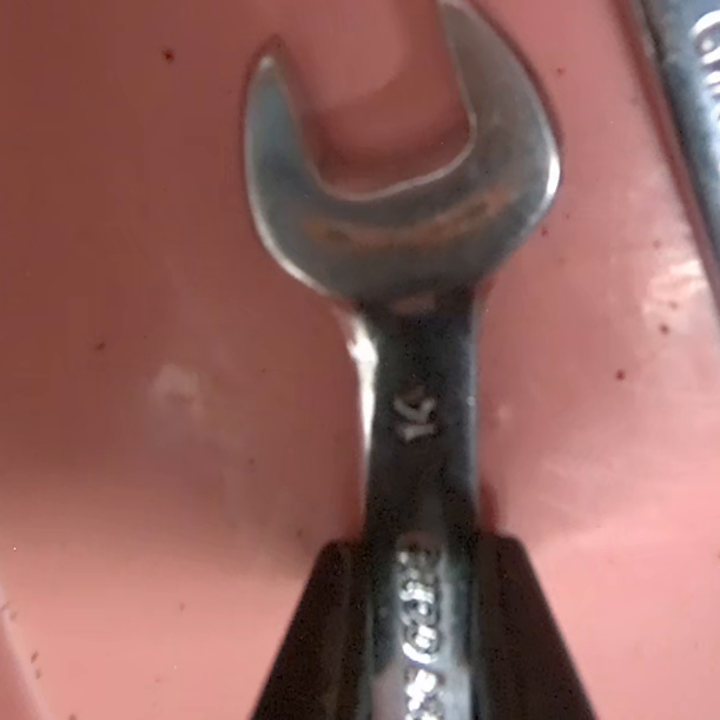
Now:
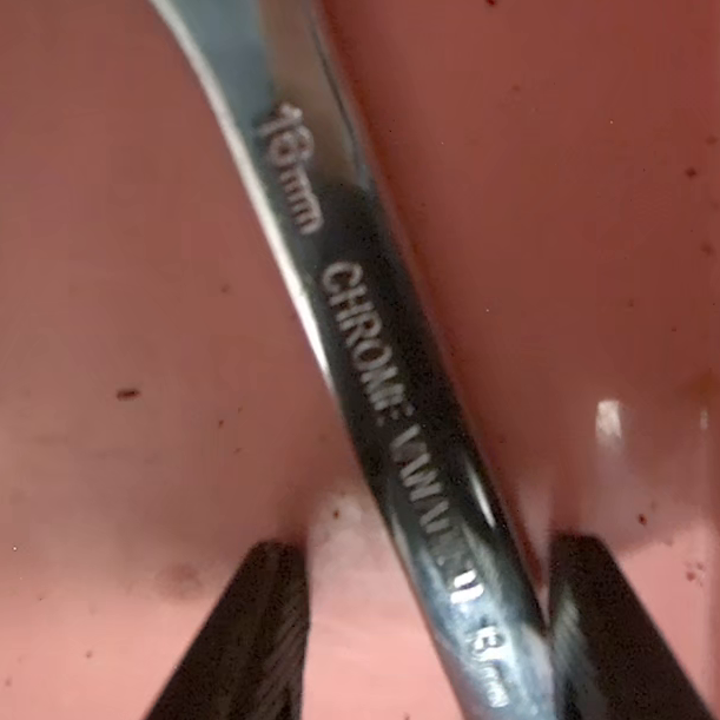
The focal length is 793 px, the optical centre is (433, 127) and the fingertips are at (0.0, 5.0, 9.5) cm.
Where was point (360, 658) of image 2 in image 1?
[676, 491]
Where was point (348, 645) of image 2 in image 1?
[664, 476]
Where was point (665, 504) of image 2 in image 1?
out of view
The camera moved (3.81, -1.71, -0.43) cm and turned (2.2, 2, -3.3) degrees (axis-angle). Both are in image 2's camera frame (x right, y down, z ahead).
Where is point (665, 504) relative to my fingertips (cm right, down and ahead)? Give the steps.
In image 1: out of view, so can't triangulate
Depth by eye: about 9.5 cm
Right of the camera: about 2.8 cm
Down from the camera: about 4.2 cm
From the fingertips = (right, down, depth) - fingertips = (2.8, 4.2, 9.5) - (0.0, 5.0, 9.5) = (2.8, -0.8, 0.0) cm
Is that point where the fingertips would close? maybe
